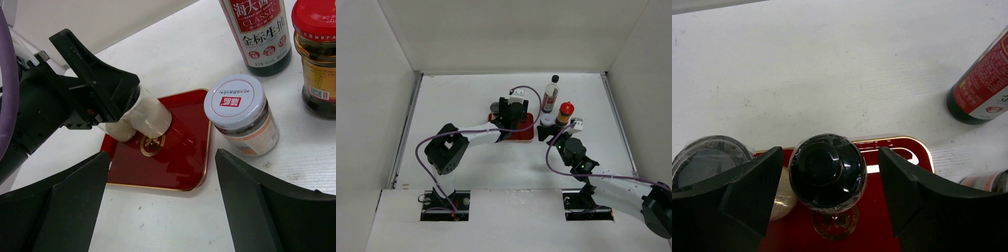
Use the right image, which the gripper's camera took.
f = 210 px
(1) fingertips to the black-lidded shaker located at (827,170) under 1.5 cm?
Solution: no
